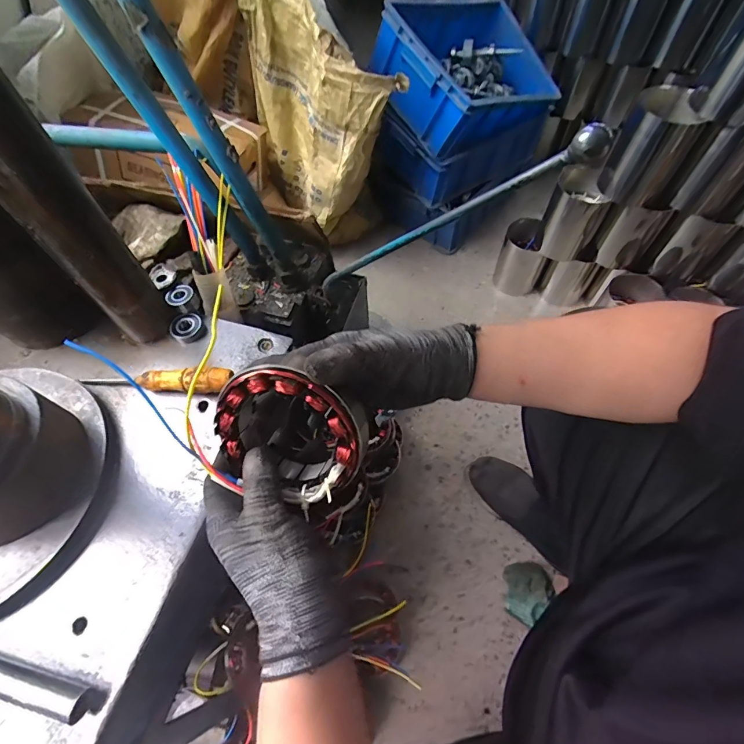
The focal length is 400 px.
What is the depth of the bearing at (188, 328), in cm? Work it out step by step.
Opposite edges: (169, 329), (207, 329)
Real span across the line of sight ≈ 4.9 cm
Span in the image = 207 - 169 = 38 px
Depth = focal length × real span / span in the image = 400 × 4.9 / 38 = 51.6 cm
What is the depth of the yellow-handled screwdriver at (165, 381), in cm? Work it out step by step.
Opposite edges: (80, 380), (229, 379)
Real span across the line of sight ≈ 17.2 cm
Span in the image = √((229 - 80)² + (380 - 379)²) = 149 px
Depth = focal length × real span / span in the image = 400 × 17.2 / 149 = 46.2 cm
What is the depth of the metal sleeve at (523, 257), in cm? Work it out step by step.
Opposite edges: (536, 218), (511, 296)
Real span across the line of sight ≈ 22.0 cm
Span in the image = √((536 - 511)² + (296 - 218)²) = 82 px
Depth = focal length × real span / span in the image = 400 × 22.0 / 82 = 107.3 cm
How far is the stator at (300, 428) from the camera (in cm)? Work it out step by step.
Opposite edges: (216, 402), (361, 468)
Real span across the line of sight ≈ 11.9 cm
Span in the image = √((361 - 216)² + (468 - 402)²) = 159 px
Depth = focal length × real span / span in the image = 400 × 11.9 / 159 = 29.9 cm
